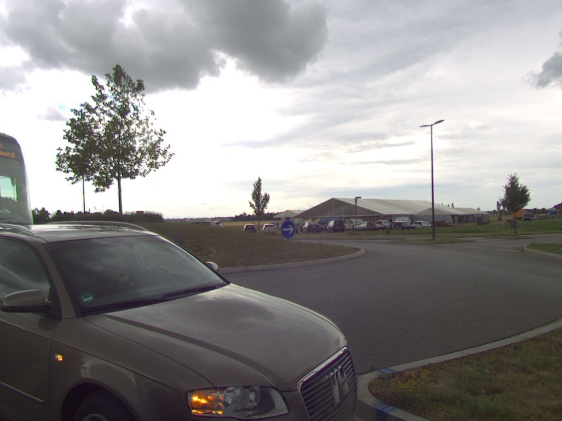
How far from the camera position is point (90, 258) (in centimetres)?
364

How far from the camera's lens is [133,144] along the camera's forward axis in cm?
1824

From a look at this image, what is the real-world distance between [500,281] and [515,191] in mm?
39117

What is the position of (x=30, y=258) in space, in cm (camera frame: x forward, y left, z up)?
(316, 198, -37)

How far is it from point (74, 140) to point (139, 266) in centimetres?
1943

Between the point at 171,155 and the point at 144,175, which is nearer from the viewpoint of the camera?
the point at 171,155

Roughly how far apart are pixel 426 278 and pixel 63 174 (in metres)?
17.5

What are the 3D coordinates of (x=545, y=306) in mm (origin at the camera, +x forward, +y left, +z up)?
(6842, -4223, -1499)

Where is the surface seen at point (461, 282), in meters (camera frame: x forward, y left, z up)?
(9.29, -3.95, -1.55)

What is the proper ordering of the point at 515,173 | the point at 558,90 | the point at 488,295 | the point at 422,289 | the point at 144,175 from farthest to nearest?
the point at 515,173 → the point at 144,175 → the point at 422,289 → the point at 488,295 → the point at 558,90

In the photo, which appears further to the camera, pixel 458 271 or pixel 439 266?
pixel 439 266

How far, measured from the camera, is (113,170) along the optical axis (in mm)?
20869

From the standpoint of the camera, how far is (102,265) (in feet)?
12.4

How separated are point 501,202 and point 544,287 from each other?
3987cm

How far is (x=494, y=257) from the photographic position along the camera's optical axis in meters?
16.1

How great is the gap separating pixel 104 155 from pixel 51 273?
617 inches

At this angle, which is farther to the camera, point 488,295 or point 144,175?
point 144,175

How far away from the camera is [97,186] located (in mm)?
21935

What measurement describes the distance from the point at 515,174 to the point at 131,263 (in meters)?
47.4

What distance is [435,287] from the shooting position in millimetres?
8558

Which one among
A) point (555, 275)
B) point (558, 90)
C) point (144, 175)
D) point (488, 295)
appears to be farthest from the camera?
point (144, 175)

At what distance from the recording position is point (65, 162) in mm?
19070

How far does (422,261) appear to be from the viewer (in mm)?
14651
